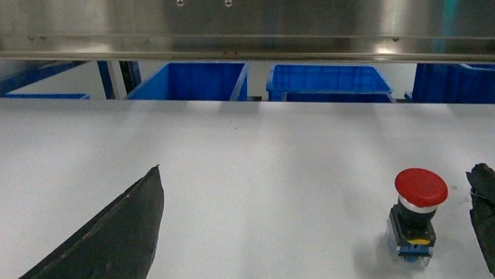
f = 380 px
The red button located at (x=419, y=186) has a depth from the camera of 27.8 centimetres.
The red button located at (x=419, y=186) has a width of 3.7 centimetres.
